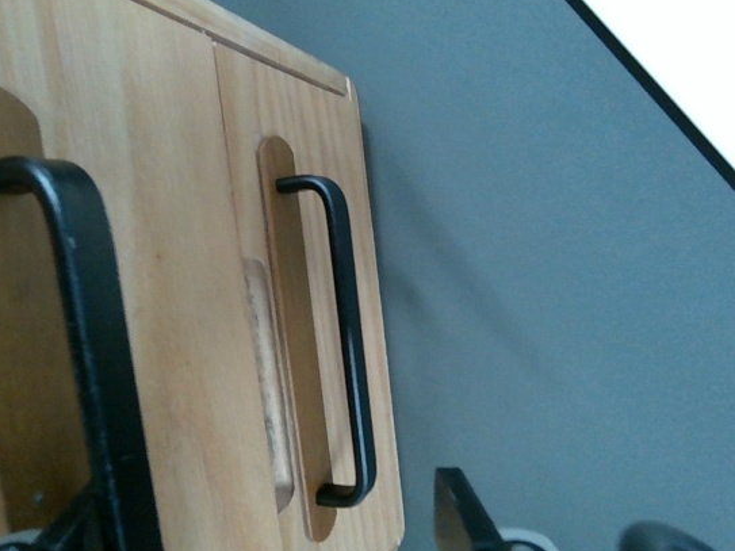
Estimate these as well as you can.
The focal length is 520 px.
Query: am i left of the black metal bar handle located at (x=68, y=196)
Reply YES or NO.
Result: NO
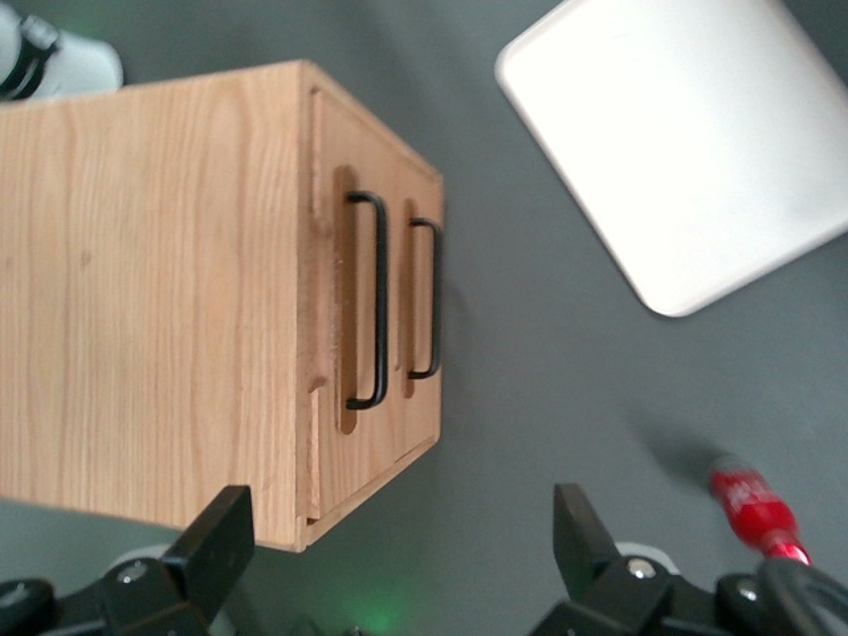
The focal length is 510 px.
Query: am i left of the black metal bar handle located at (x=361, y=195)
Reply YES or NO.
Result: NO
